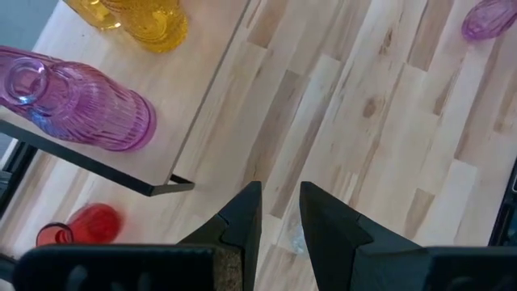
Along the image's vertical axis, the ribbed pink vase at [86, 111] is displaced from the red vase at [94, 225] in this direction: up.
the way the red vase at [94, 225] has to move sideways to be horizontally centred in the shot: right.
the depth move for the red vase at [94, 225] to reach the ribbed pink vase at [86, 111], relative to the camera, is closer
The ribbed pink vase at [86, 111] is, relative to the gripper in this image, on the left.
